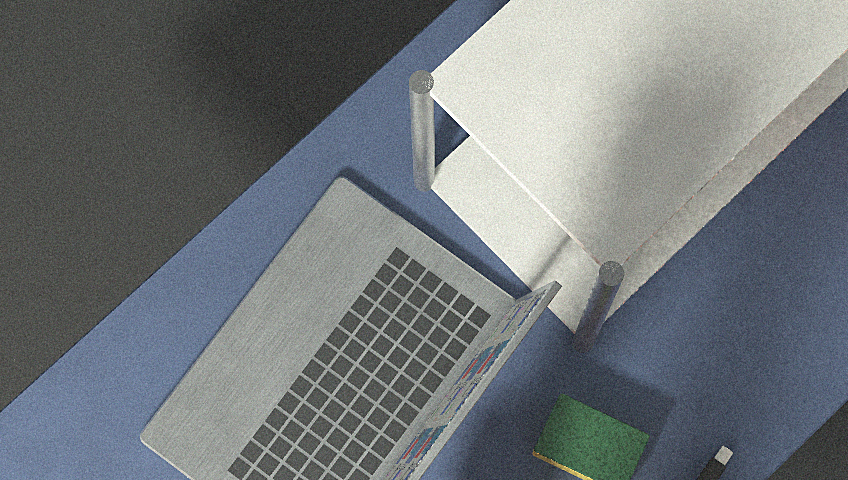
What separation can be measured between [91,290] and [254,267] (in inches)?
27.32

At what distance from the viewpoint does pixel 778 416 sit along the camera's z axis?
193.1cm

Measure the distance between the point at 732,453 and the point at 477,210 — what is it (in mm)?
330

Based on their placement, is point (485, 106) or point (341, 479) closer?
point (485, 106)

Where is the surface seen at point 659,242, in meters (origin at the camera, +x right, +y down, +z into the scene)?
(0.223, 0.002, 1.954)

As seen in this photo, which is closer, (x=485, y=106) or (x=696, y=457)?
(x=485, y=106)

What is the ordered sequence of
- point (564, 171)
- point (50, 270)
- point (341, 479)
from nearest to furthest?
point (564, 171)
point (341, 479)
point (50, 270)

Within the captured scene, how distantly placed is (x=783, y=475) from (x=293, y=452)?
858mm

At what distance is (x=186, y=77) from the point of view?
2667mm

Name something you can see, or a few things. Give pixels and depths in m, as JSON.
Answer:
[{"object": "laptop", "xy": [344, 355], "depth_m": 1.934}, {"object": "sponge", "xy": [589, 442], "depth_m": 1.887}]

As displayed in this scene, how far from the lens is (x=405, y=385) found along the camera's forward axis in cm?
192.7

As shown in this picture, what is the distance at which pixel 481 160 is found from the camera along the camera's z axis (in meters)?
1.972

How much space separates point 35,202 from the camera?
8.638 feet

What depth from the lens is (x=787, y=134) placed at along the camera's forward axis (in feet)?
6.482

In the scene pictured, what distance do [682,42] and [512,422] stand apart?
444 millimetres

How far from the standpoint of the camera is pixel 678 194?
5.367 ft

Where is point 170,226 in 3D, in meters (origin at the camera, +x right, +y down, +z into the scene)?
(-0.323, -0.017, 2.625)

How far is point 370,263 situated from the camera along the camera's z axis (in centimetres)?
195.3
